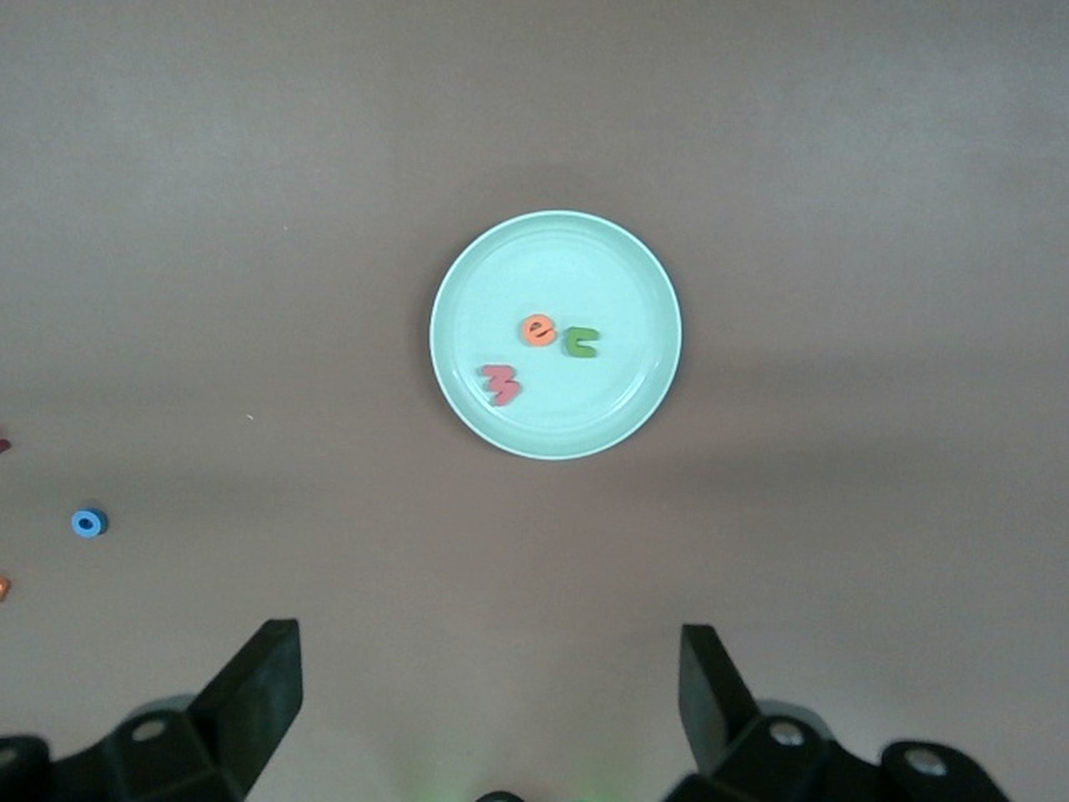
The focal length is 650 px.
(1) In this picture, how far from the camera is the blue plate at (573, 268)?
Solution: 51.6 cm from the camera.
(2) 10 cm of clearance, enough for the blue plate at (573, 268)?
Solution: Nope.
